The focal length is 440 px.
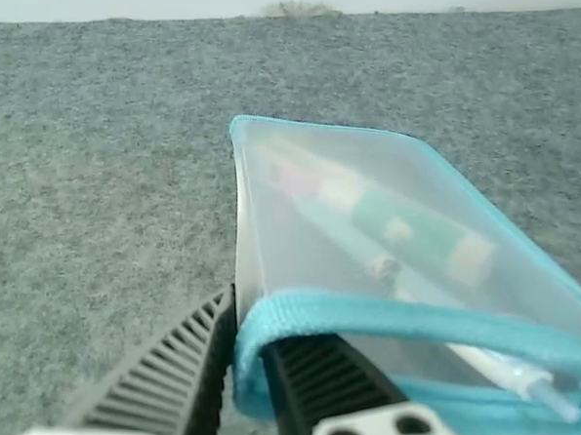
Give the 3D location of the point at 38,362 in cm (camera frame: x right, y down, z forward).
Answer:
(-12.2, 7.0, 21.3)

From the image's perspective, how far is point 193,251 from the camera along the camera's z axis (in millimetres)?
256

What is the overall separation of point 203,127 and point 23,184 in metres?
0.125

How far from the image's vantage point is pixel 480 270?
0.746ft

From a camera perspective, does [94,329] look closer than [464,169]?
Yes

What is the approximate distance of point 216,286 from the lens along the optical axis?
0.241 metres

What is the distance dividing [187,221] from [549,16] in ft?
1.353

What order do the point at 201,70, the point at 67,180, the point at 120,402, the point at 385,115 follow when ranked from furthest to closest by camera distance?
the point at 201,70 → the point at 385,115 → the point at 67,180 → the point at 120,402

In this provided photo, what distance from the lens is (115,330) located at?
0.224 meters

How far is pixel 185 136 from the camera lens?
12.62 inches

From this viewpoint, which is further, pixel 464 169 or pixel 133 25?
pixel 133 25

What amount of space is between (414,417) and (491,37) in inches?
16.63

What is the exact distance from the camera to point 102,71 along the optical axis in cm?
37.0

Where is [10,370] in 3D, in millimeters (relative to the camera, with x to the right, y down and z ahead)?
(-135, 73, 210)

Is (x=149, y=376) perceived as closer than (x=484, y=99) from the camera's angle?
Yes

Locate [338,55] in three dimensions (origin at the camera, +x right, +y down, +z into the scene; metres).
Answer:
(0.042, -0.143, 0.390)

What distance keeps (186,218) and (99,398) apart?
193 millimetres

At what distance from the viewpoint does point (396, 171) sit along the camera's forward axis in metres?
0.277

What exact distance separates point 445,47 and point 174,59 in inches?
9.46

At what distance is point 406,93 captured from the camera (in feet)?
1.169

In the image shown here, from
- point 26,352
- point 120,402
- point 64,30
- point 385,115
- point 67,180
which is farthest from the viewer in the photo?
point 64,30

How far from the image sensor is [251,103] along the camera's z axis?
1.135ft

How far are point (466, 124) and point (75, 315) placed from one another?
0.291 meters
